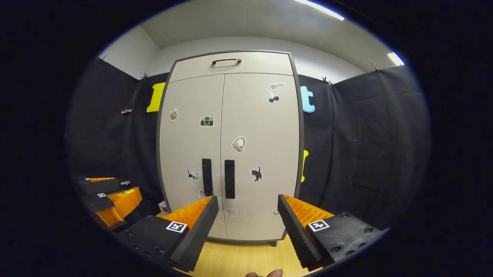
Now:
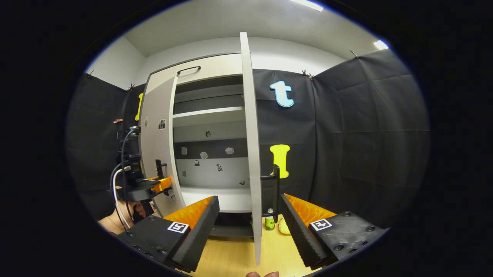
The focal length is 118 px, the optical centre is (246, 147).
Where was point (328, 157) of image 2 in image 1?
[340, 163]
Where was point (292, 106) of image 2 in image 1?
[313, 112]
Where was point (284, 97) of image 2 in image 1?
[306, 102]
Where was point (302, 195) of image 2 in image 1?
[313, 199]
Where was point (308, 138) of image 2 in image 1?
[325, 144]
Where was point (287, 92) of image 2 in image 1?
[309, 98]
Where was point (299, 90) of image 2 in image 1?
[319, 97]
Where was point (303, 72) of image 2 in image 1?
[323, 79]
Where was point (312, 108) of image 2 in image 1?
[330, 116]
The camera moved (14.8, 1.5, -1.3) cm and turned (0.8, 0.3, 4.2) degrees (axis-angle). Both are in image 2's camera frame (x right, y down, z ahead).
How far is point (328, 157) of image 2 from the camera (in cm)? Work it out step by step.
Match in image 1: (340, 163)
Lens distortion: too large to triangulate
Estimated depth ~ 65.0 cm
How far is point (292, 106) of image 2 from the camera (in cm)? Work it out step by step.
Match in image 1: (313, 112)
Lens distortion: too large to triangulate
Estimated depth ~ 74.5 cm
